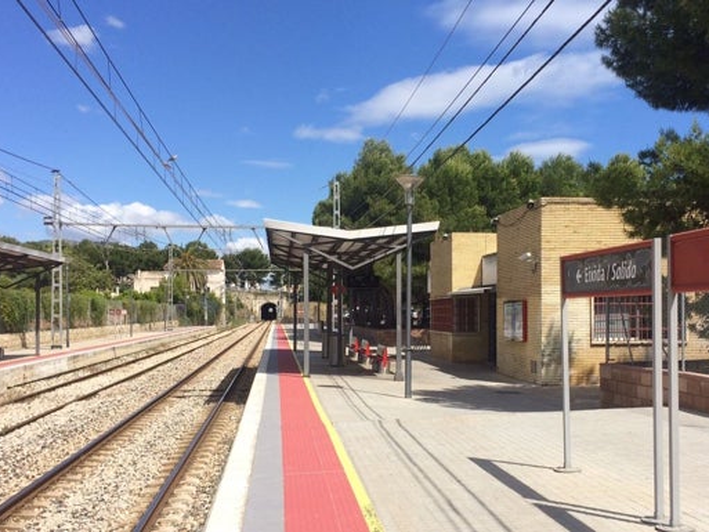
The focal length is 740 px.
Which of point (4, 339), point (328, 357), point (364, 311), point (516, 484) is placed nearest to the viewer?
point (516, 484)

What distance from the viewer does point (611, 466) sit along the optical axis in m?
7.55

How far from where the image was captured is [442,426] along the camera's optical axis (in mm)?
10614

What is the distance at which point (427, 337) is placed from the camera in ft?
120

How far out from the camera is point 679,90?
39.7ft

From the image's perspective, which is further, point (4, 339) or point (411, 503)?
point (4, 339)

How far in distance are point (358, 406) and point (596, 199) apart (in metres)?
5.49

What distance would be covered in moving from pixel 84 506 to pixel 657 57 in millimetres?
10371

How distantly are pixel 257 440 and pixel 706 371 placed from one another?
305 inches

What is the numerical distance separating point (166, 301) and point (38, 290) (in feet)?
171

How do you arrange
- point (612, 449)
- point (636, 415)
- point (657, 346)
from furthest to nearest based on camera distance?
point (636, 415) → point (612, 449) → point (657, 346)

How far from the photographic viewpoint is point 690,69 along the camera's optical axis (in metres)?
11.3

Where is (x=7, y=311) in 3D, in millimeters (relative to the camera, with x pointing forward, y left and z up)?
(33339, 15416, -2030)

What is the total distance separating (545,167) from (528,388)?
2452 centimetres

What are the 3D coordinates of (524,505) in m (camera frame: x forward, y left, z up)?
(6.22, -1.44, -2.03)

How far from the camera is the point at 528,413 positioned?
1150 cm

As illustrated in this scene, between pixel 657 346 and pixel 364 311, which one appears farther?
pixel 364 311

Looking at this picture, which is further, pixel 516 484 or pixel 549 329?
pixel 549 329

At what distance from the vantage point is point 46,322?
40506 mm

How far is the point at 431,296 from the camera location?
29854mm

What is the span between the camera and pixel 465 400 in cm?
1493

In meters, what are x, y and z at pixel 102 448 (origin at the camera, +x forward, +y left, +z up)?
(10.99, 3.70, -2.69)

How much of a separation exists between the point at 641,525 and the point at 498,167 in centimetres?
3245
